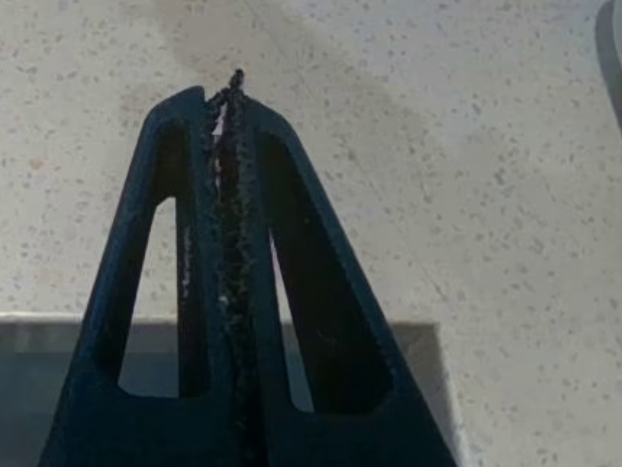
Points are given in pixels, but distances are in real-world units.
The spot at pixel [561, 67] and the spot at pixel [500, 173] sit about 0.064 metres from each other.
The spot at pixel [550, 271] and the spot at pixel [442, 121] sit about 0.072 metres from each other.
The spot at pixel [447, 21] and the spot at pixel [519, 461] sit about 0.186 metres from each other.
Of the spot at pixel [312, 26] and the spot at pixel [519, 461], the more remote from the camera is the spot at pixel [312, 26].
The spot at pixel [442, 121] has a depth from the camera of 0.398 metres.
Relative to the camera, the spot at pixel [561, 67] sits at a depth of 0.425 metres.
